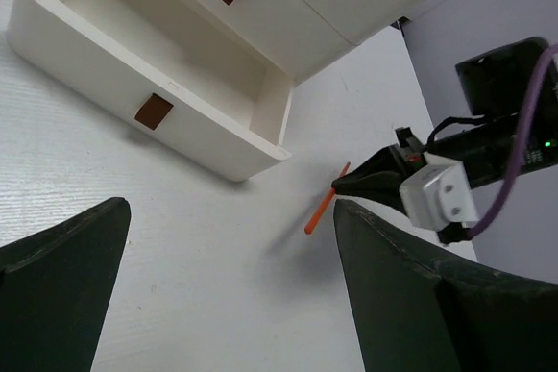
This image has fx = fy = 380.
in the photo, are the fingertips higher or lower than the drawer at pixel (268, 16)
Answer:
The fingertips are lower in the photo.
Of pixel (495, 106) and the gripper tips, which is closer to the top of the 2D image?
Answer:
Pixel (495, 106) is closer to the top edge than the gripper tips.
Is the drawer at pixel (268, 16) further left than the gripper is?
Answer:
no
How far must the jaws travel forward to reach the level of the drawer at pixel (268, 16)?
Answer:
25.4 centimetres in the pointing direction.
